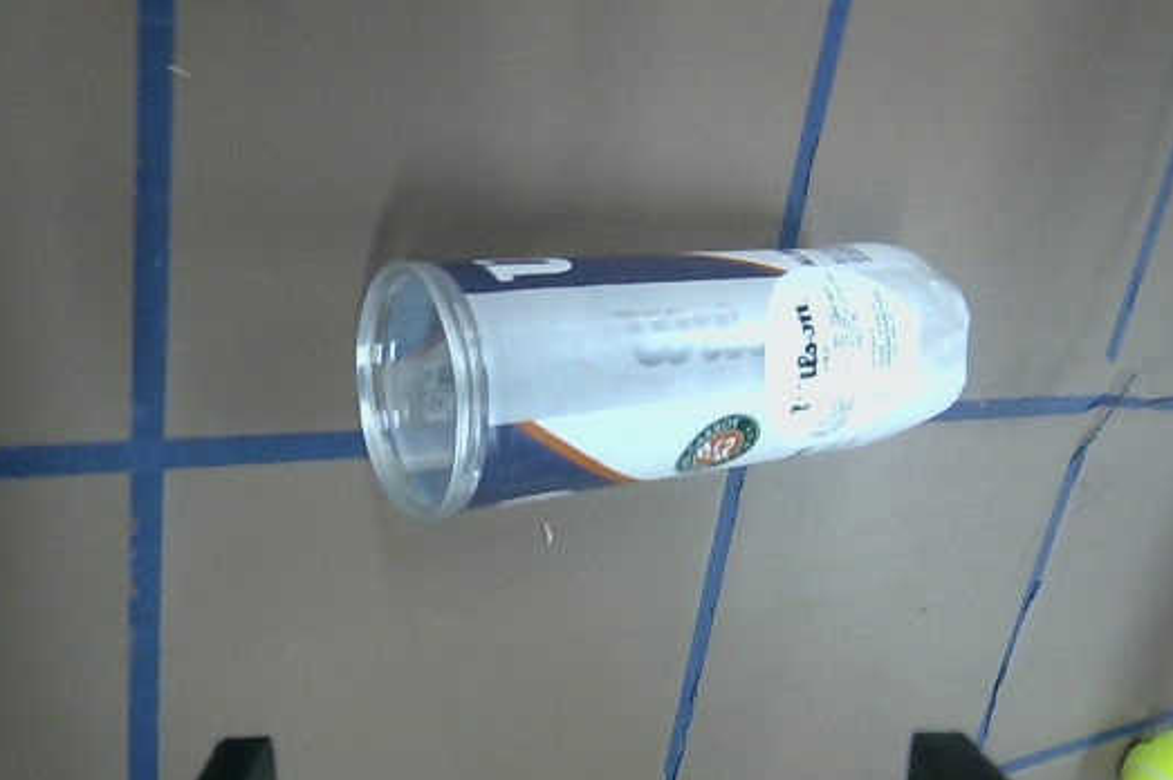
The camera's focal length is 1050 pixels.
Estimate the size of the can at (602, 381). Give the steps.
Real size ~ 21.9 cm
Edges: (357, 391), (967, 367)
Apparent size = sqrt((967 - 357)**2 + (391 - 367)**2) = 610 px
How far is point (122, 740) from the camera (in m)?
0.348
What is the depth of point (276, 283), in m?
0.318
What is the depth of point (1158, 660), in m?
0.705
